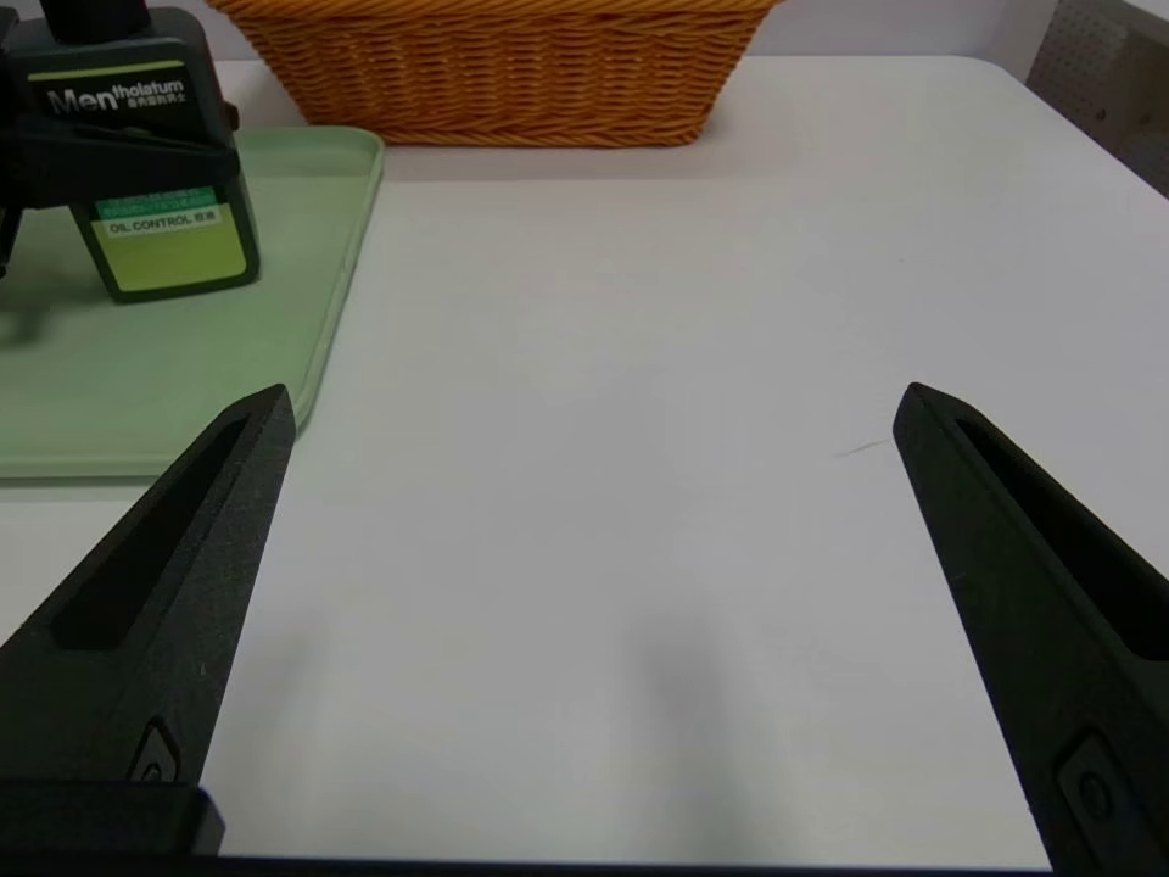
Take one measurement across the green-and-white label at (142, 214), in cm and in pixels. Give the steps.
True size ≈ 4.5 cm
Endpoints: (101, 220), (218, 205)
Apparent size = √((218 − 101)² + (220 − 205)²) = 118 px
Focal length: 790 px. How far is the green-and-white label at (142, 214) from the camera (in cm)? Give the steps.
Depth = focal length × true size ÷ apparent size = 790 × 4.5 ÷ 118 = 30.1 cm
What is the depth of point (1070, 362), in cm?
30.0
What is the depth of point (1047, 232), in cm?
37.3
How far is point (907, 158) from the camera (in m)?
0.434
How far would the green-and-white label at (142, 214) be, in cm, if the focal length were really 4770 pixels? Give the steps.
Depth = focal length × true size ÷ apparent size = 4770 × 4.5 ÷ 118 = 181.9 cm
